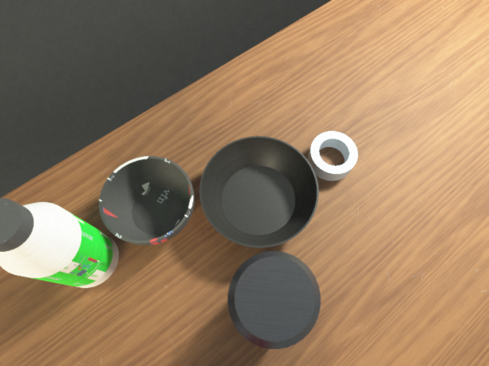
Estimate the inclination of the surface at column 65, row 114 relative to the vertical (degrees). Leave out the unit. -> 0
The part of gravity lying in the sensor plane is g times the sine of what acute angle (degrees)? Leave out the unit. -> 22
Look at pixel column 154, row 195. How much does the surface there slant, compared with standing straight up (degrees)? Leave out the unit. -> 90
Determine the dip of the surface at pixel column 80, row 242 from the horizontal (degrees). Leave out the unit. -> 89
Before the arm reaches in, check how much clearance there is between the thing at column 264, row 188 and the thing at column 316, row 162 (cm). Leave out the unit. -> 1.4
